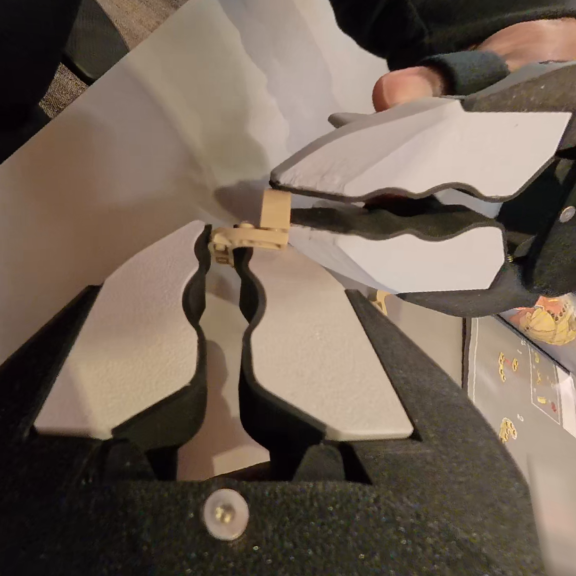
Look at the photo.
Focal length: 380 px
(1) Pixel column 378, row 399 and the flat tan plastic curved strip seen at column 253, row 237: which one is nearer to the camera?
(A) the flat tan plastic curved strip seen at column 253, row 237
(B) pixel column 378, row 399
Solution: (B) pixel column 378, row 399
(2) Pixel column 388, row 397 and the small tan plastic block seen at column 276, row 209: which one is nearer to the camera?
(A) pixel column 388, row 397
(B) the small tan plastic block seen at column 276, row 209
Solution: (A) pixel column 388, row 397
(3) Pixel column 461, row 6 and pixel column 575, row 251: which one is nearer to the camera?
(A) pixel column 575, row 251
(B) pixel column 461, row 6
Solution: (A) pixel column 575, row 251
(4) Pixel column 481, row 302 and pixel column 25, row 134: which one is nearer to the camera?
(A) pixel column 25, row 134
(B) pixel column 481, row 302
Solution: (B) pixel column 481, row 302
